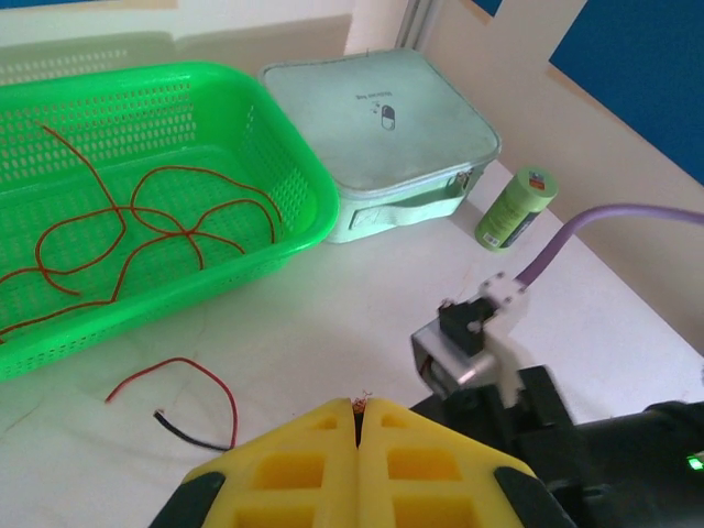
1. Verify: pixel (369, 139) has smaller depth from the camera than pixel (485, 56).
Yes.
2. Verify: pixel (611, 333) has smaller depth from the camera than pixel (655, 474).
No.
3. Verify: pixel (202, 330) has smaller depth from the camera than pixel (266, 194).
Yes.
4. Pixel (70, 55) is how far from the camera? A rough figure will do.
0.47 m.
